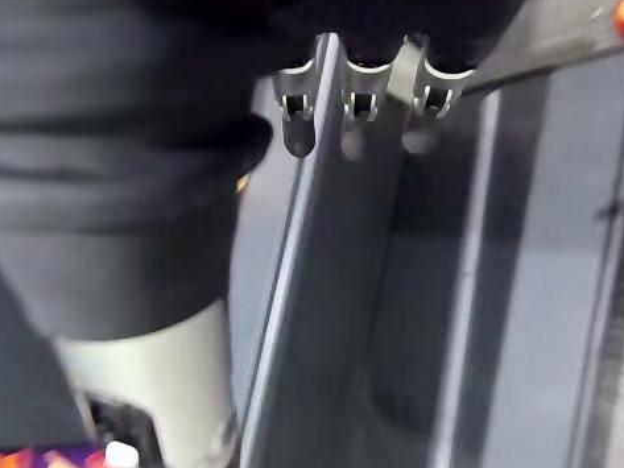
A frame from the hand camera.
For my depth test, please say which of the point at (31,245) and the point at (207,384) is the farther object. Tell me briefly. The point at (207,384).
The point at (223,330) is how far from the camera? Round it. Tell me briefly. Close to 0.13 m.
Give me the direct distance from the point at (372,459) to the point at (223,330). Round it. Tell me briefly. 0.65 m or so.
